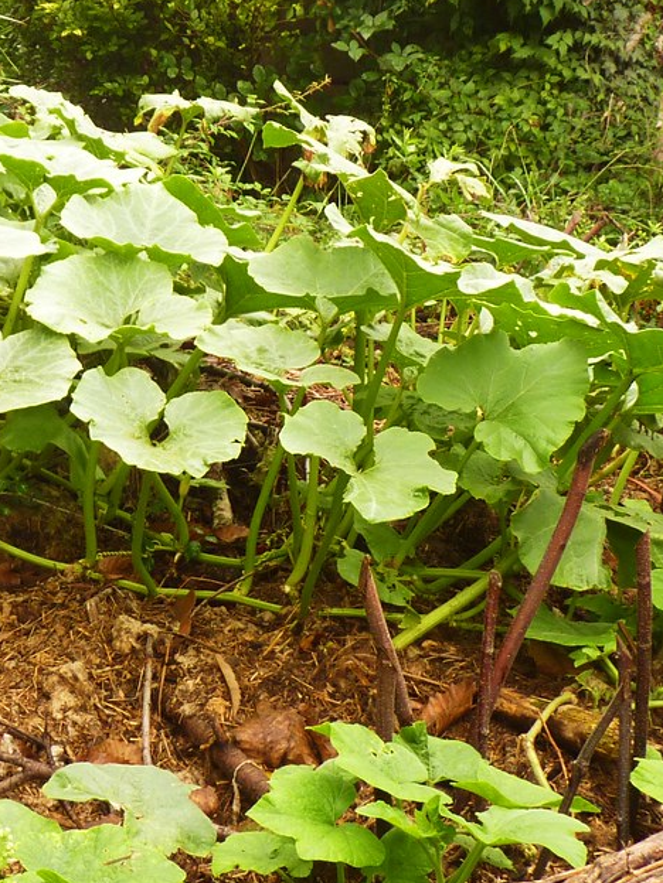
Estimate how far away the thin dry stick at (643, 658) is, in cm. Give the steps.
Endpoints: (646, 533), (641, 758)
Actual size: about 32.0 cm
Size in the image = sqrt((646 - 641)^2 + (758 - 533)^2) = 225 px
Focal length: about 1150 px
Depth = focal length * actual size / size in the image = 1150 * 32.0 / 225 = 163.6 cm
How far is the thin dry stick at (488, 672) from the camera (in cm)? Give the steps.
Endpoints: (496, 571), (480, 753)
Actual size: about 25.5 cm
Size in the image = sqrt((496 - 480)^2 + (753 - 571)^2) = 183 px
Depth = focal length * actual size / size in the image = 1150 * 25.5 / 183 = 160.2 cm
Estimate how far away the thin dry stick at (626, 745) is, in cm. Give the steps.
Endpoints: (627, 648), (622, 848)
Actual size: about 27.5 cm
Size in the image = sqrt((627 - 622)^2 + (848 - 648)^2) = 200 px
Depth = focal length * actual size / size in the image = 1150 * 27.5 / 200 = 158.1 cm
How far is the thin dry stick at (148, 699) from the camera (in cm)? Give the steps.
Endpoints: (148, 633), (145, 765)
Actual size: about 21.6 cm
Size in the image = sqrt((148 - 145)^2 + (765 - 633)^2) = 132 px
Depth = focal length * actual size / size in the image = 1150 * 21.6 / 132 = 188.2 cm
